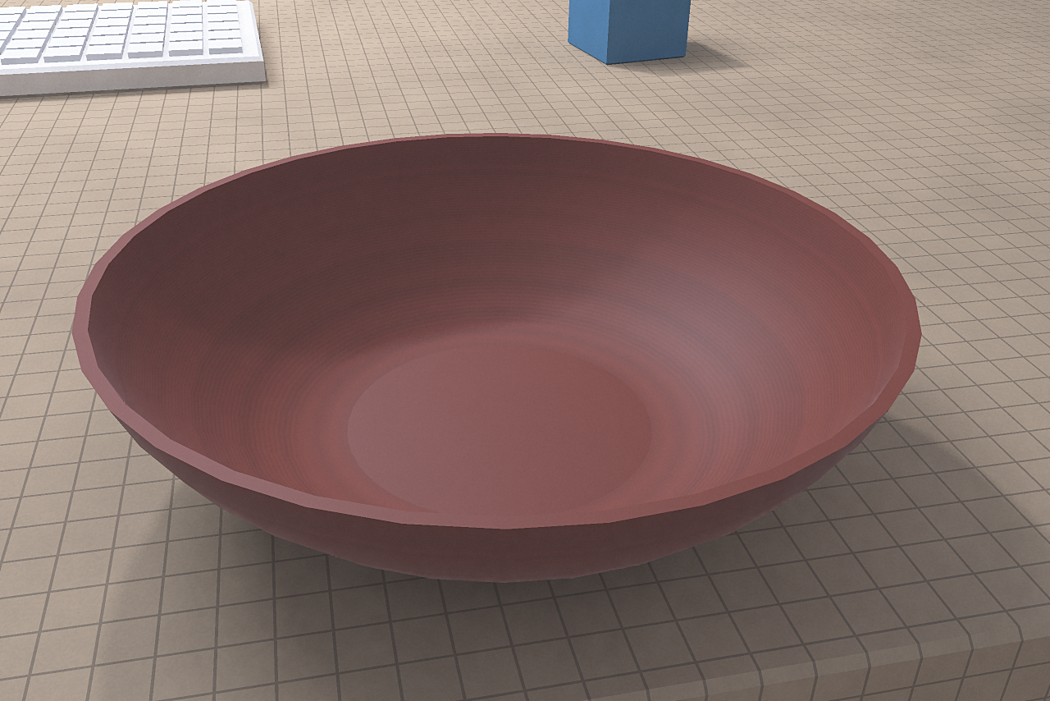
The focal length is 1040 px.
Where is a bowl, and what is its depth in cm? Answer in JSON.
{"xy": [496, 350], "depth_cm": 29.3}
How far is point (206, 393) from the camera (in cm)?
24.5
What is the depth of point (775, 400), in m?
0.251
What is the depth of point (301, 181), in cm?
29.8
